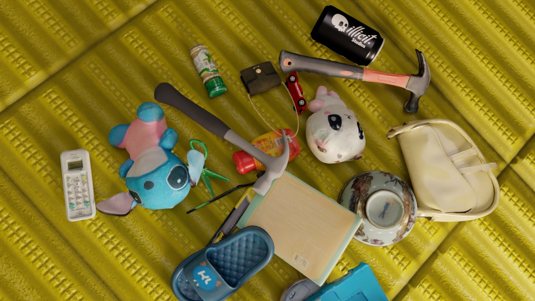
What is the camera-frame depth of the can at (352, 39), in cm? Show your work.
Edges: (317, 19), (378, 53)
Actual span across the line of sight: about 15.2 cm
Apparent span = sqrt((378 - 317)^2 + (53 - 19)^2) = 70 px
Focal length: about 380 px
Depth = focal length * actual span / apparent span = 380 * 15.2 / 70 = 82.5 cm
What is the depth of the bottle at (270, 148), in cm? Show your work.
Edges: (233, 163), (297, 139)
Actual span across the line of sight: about 13.7 cm
Apparent span = sqrt((297 - 233)^2 + (163 - 139)^2) = 68 px
Depth = focal length * actual span / apparent span = 380 * 13.7 / 68 = 76.6 cm
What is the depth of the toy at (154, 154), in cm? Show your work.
Edges: (151, 102), (151, 209)
Actual span across the line of sight: about 20.1 cm
Apparent span = 209 - 102 = 107 px
Depth = focal length * actual span / apparent span = 380 * 20.1 / 107 = 71.4 cm
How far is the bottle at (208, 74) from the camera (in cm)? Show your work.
Edges: (195, 45), (220, 95)
Actual span across the line of sight: about 11.6 cm
Apparent span = sqrt((220 - 195)^2 + (95 - 45)^2) = 56 px
Depth = focal length * actual span / apparent span = 380 * 11.6 / 56 = 78.7 cm
